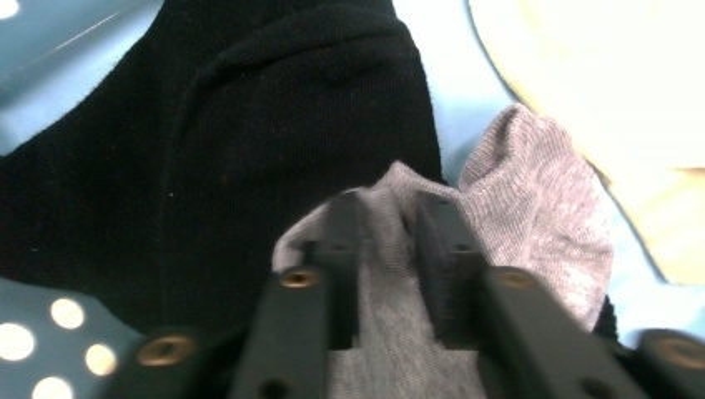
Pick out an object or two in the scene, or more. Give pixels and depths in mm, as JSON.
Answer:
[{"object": "black sock", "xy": [207, 167], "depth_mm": 87}, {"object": "grey sock", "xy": [534, 206], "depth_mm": 93}]

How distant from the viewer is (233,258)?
9.1 cm

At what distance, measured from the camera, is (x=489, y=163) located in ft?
0.312

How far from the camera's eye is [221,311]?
0.298ft

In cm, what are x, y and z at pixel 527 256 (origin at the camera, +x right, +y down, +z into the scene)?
(4.7, 1.5, 9.6)

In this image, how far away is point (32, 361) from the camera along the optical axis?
80mm

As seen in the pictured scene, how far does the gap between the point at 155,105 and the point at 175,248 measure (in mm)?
35

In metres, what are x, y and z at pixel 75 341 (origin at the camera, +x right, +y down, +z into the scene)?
(-0.070, 0.036, 0.090)

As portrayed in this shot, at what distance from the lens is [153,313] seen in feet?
0.292

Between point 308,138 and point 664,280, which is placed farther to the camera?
point 664,280

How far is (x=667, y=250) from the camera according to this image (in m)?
0.126

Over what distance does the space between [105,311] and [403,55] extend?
9.7cm

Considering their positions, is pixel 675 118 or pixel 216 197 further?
pixel 675 118

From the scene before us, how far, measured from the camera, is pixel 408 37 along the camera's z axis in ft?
0.304

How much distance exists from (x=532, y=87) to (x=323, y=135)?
7.7 cm

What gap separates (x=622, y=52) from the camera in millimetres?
118

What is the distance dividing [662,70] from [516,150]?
72 mm
